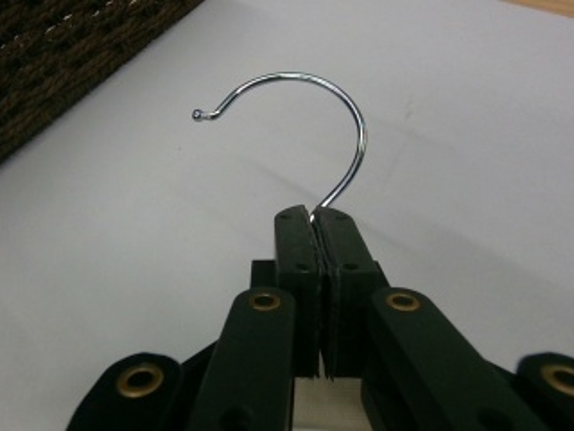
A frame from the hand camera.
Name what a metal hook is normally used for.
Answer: Hanging things up
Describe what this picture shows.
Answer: A shiny metal hook rests on a white surface between the dark jaws of a gripper, with a dark brown woven object in the upper left corner.
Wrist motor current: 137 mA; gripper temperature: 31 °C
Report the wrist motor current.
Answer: The wrist motor current is 137 mA.
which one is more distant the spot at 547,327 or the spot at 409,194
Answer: The spot at 409,194
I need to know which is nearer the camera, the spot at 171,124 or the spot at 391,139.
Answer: The spot at 391,139
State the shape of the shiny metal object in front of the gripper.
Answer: It is curved like a question mark, with a small knob at its free end.
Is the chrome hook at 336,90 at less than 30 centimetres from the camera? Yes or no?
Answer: Yes
